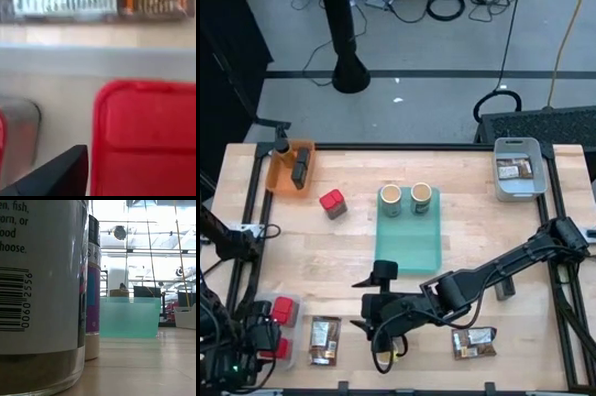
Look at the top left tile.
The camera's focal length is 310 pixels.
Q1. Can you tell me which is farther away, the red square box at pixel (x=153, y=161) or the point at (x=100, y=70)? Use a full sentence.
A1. Between the red square box at pixel (x=153, y=161) and the point at (x=100, y=70), the greater distance from the camera belongs to the point at (x=100, y=70).

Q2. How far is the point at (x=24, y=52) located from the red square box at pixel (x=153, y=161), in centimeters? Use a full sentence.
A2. The segment joining the point at (x=24, y=52) and the red square box at pixel (x=153, y=161) has a length of 11.8 centimeters.

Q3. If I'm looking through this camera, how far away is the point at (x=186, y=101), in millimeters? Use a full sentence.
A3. Along the camera's viewing axis, the point at (x=186, y=101) is 111 millimeters out.

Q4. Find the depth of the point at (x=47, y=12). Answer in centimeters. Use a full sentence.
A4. From the lens, the point at (x=47, y=12) is about 19.2 centimeters away.

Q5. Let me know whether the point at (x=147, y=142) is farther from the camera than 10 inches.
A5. No

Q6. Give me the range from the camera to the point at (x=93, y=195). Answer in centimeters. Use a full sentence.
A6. From the viewpoint of this photo, the point at (x=93, y=195) is 11.1 centimeters away.

